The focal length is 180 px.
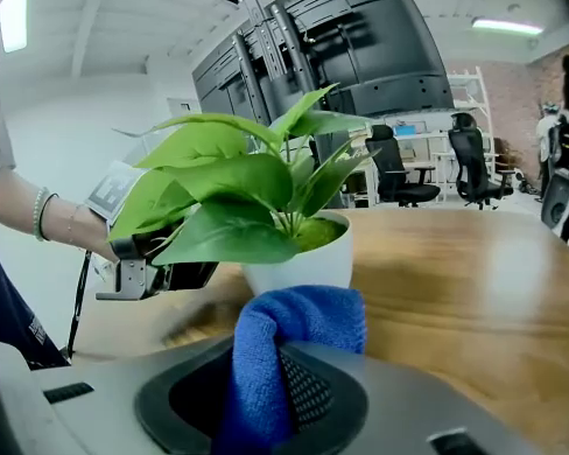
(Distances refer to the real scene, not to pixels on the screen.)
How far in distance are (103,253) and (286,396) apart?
0.236 metres

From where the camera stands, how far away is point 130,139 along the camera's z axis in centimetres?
131.5

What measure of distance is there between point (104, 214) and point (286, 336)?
209 mm

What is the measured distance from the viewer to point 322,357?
0.225 feet

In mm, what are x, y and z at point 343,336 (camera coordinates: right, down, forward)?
(39, 67, 98)

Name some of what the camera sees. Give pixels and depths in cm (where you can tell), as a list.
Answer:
- white flower pot [315, 265]
- blue cloth [286, 333]: 9.3 cm

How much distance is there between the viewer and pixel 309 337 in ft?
0.312

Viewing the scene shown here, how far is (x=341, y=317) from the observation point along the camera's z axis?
0.102 m

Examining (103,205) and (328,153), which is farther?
(328,153)

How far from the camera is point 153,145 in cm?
122.9

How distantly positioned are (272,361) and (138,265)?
0.542ft

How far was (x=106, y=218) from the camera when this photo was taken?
12.9 cm

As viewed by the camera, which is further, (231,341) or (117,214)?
(117,214)

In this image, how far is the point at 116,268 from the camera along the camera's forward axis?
138 millimetres

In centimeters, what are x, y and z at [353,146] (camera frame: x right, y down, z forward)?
(100.3, -116.5, 242.7)

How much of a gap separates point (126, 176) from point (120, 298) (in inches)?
5.32

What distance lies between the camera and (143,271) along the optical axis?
144 mm

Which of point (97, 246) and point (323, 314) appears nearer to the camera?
point (323, 314)
